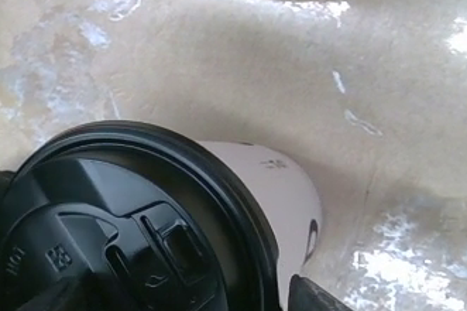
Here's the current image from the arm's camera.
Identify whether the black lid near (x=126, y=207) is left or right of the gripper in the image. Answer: Left
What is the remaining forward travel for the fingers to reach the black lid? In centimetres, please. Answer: 1.0 cm
